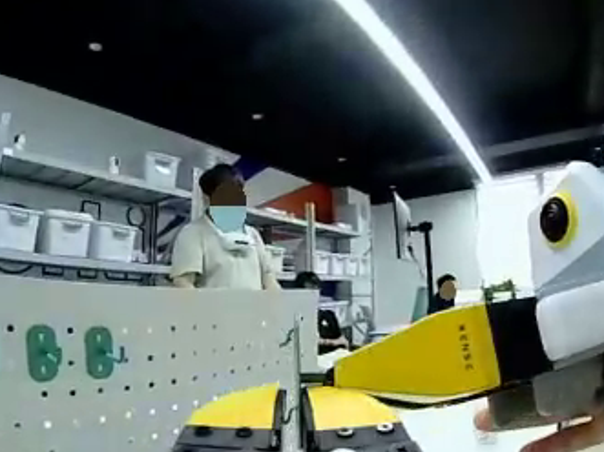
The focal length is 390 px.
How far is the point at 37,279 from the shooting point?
23.4cm

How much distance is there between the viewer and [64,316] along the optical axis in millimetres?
249

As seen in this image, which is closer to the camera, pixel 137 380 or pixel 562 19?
pixel 137 380

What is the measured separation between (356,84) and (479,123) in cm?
166.5

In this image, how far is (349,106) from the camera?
3.50 m

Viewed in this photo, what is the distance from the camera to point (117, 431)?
10.55 inches

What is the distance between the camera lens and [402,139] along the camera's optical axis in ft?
14.06

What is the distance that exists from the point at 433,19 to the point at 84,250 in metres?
2.73

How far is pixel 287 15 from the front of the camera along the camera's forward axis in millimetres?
2237

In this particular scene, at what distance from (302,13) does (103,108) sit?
1846 millimetres

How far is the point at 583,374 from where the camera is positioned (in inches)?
3.83

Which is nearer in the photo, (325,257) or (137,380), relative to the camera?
(137,380)

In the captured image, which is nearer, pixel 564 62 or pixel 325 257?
pixel 564 62

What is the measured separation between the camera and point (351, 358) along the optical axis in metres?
0.11

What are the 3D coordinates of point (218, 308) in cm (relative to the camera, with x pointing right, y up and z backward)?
(-8.5, -8.5, -38.2)

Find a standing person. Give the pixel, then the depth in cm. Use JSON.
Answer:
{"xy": [225, 237], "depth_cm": 177.5}

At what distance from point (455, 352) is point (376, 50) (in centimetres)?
297.2

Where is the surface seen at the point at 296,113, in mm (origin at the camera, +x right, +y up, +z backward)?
(-48, 1061, -3553)
